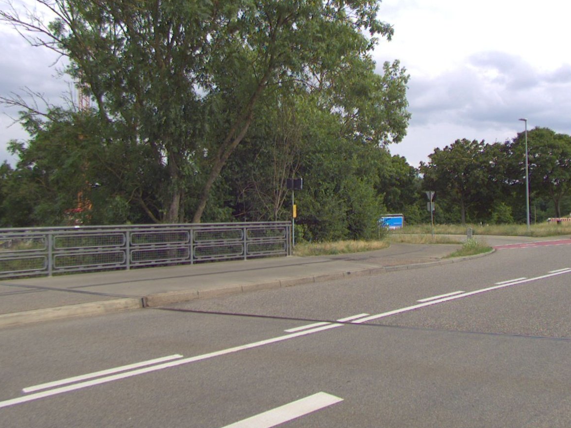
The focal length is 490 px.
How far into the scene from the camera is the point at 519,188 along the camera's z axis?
208 feet

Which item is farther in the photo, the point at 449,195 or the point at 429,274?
the point at 449,195

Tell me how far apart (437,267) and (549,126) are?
60778 mm

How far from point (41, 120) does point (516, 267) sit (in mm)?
13285

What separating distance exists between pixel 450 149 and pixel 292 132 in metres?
56.0

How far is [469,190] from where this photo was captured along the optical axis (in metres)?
67.7

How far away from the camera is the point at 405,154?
70.8 meters

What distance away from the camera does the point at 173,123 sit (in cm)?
1243

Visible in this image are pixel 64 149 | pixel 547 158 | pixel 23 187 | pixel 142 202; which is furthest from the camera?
pixel 547 158

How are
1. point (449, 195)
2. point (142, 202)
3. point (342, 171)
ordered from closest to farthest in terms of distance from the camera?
point (142, 202) < point (342, 171) < point (449, 195)

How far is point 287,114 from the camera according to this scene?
18.2m

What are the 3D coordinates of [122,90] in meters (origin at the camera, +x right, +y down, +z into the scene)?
(-4.09, -2.99, 12.01)

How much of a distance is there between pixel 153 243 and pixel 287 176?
8406 mm

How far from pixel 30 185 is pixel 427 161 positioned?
60.5 metres

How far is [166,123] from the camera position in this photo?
11.3 m

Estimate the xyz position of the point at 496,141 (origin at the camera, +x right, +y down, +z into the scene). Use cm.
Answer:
(2937, -975, 6824)

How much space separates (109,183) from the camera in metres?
14.7

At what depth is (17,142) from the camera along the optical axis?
40.0 feet

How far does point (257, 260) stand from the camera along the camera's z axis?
13.5 metres

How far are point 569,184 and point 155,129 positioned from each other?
6264 centimetres

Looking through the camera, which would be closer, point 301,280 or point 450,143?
point 301,280

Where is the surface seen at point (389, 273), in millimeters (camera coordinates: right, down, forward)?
(2551, 1399, 12009)

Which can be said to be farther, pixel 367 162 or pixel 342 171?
pixel 367 162
